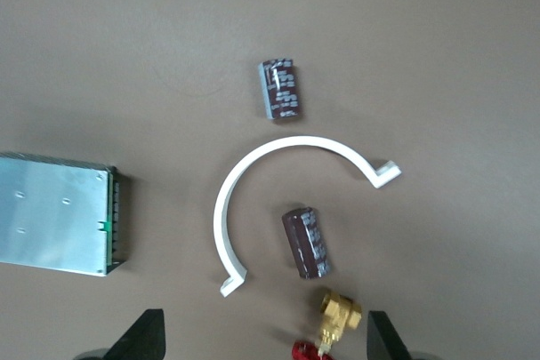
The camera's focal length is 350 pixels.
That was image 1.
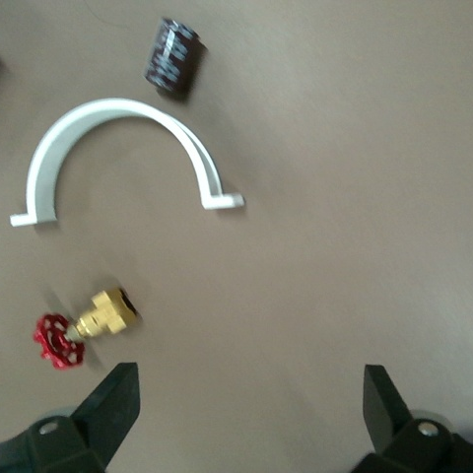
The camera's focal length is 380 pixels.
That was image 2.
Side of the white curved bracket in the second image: left.
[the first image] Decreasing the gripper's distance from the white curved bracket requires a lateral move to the right.
